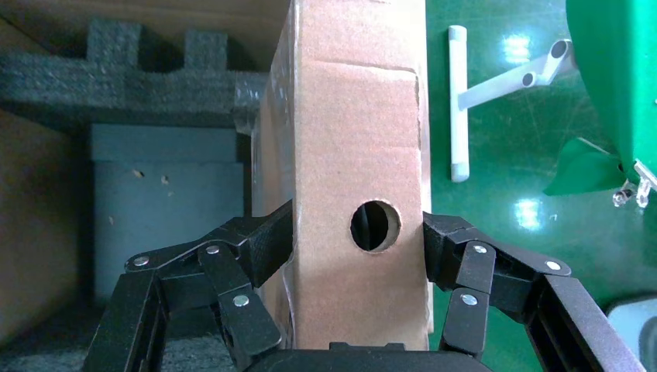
est. distance the white stand leg at (459, 101) to the cardboard box at (356, 117) (centimeters) = 109.4
pixel (191, 36) to pixel (624, 311) dist (centimeters) = 175.3
the cardboard box at (356, 117)-the white stand leg at (459, 101) closer to camera = cardboard box
depth at pixel (77, 53) (centimeters) = 35.5
camera depth of pixel (500, 50) (centimeters) = 121.6
pixel (572, 185) depth value (centimeters) = 66.7
measured depth of pixel (624, 311) (centimeters) = 132.4
